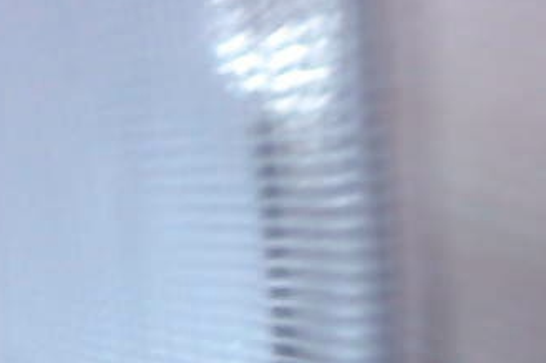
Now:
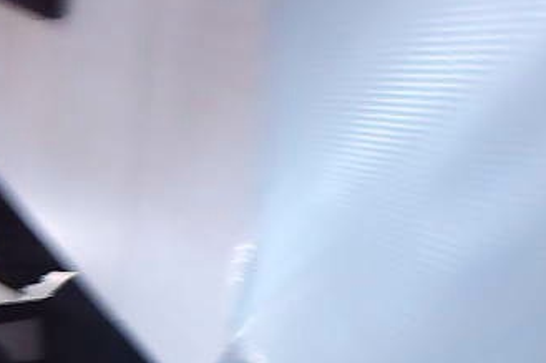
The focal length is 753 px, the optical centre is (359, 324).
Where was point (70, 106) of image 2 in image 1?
out of view
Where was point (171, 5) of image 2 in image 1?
out of view
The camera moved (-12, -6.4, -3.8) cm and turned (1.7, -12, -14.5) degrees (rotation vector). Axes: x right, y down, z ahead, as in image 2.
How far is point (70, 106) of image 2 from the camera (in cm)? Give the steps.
Same point in image 1: out of view, so can't triangulate
Depth by eye ≈ 64.7 cm
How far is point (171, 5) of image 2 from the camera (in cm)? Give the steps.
Same point in image 1: out of view, so can't triangulate
Depth by eye ≈ 48.1 cm
